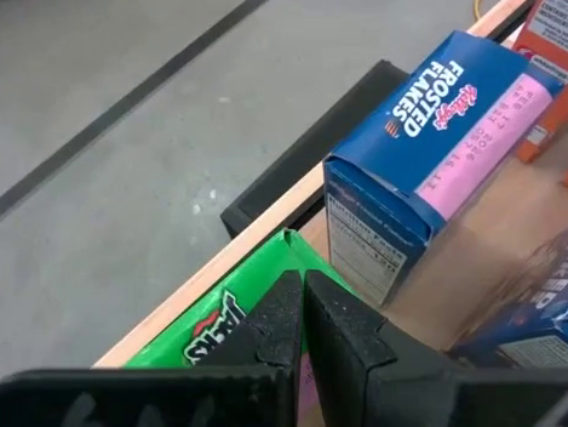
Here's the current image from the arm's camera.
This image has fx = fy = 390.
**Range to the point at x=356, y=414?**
0.2 ft

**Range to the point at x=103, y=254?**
4.0 ft

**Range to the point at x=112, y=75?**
4.9 ft

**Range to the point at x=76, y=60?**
5.2 ft

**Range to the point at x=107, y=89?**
4.9 ft

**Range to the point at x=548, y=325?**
0.3 ft

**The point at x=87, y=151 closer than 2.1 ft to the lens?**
No

